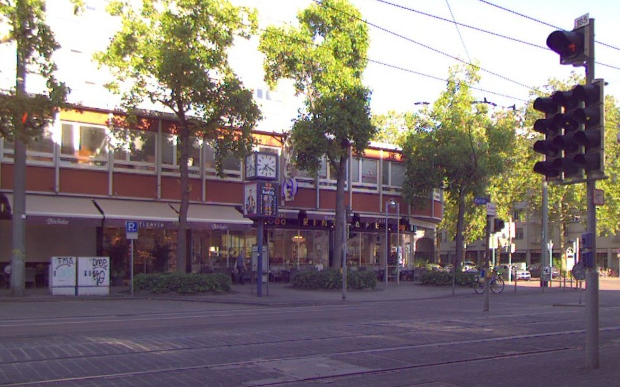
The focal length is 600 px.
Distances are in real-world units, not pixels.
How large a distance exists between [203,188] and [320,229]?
878cm

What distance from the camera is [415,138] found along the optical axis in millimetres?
33120

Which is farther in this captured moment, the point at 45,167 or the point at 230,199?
the point at 230,199

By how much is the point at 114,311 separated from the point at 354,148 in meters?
15.6

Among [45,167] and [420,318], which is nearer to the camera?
[420,318]

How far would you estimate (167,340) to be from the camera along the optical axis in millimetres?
9409

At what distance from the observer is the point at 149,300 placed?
67.4 ft

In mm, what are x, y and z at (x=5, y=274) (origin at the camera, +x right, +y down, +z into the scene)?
(-12928, 3313, 25403)

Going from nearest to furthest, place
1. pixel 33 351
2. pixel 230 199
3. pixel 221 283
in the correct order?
pixel 33 351 → pixel 221 283 → pixel 230 199

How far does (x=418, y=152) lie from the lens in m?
32.7

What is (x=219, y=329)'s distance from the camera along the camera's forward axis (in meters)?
11.0

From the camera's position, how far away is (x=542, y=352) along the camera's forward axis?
836 centimetres

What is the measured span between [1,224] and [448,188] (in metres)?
22.8

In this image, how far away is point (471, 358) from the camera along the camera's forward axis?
776cm

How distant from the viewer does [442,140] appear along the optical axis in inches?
1279

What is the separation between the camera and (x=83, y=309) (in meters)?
17.8

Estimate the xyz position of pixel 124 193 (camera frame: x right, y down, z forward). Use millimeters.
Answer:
(-8576, 51, 28029)

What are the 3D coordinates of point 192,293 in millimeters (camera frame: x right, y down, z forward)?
(-4419, 3611, 22271)

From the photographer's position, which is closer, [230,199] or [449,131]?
[230,199]

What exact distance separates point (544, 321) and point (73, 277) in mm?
17448

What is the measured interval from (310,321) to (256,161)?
11.8 metres

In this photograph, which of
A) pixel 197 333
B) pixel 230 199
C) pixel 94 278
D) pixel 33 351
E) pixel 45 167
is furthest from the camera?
pixel 230 199

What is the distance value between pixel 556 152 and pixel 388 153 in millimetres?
29114
